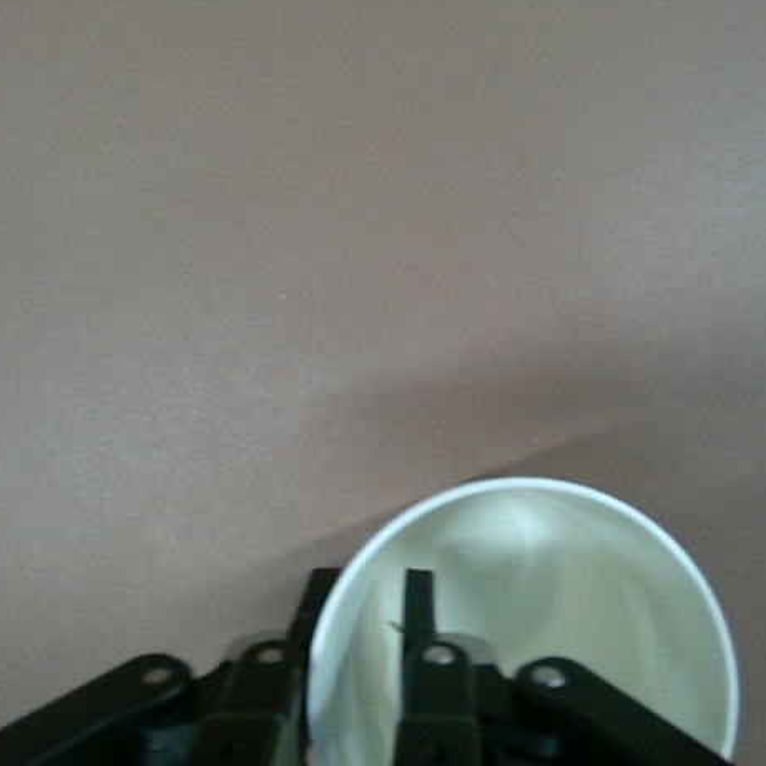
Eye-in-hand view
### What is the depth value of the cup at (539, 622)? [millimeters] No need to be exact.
Close to 180 millimetres.

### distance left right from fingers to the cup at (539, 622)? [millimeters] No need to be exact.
Approximately 46 millimetres right.

